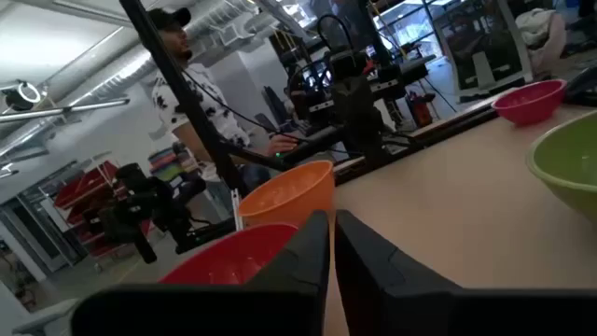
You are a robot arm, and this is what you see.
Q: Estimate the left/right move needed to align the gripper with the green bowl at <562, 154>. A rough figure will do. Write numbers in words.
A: Right by twenty-seven centimetres
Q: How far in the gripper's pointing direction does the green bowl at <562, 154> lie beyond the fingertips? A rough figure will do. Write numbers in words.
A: Twenty-two centimetres
